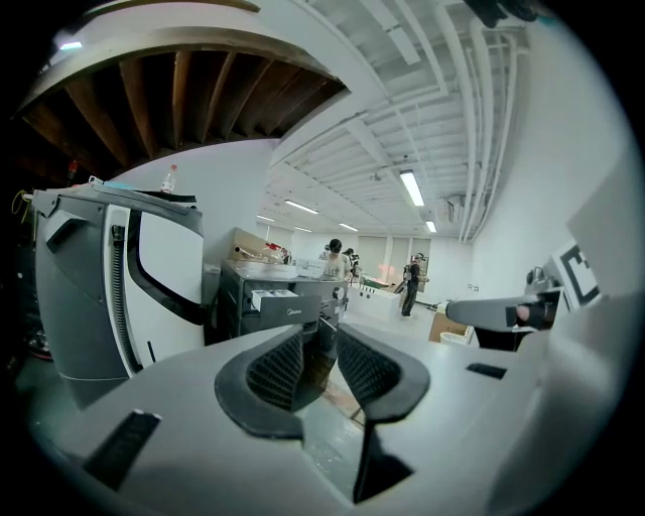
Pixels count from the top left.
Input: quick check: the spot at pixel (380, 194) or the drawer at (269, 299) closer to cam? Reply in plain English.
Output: The nearer to the camera, of the spot at pixel (380, 194) and the drawer at (269, 299), is the drawer at (269, 299).
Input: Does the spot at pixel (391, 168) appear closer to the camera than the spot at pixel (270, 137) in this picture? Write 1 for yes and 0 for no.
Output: 0
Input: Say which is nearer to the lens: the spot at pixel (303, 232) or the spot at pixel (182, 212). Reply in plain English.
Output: In the comparison between the spot at pixel (303, 232) and the spot at pixel (182, 212), the closer to the camera is the spot at pixel (182, 212).
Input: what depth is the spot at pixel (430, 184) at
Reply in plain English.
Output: Seen from the camera, the spot at pixel (430, 184) lies at a depth of 7.6 feet.
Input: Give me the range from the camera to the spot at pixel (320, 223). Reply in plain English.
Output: The depth of the spot at pixel (320, 223) is 17.5 feet.
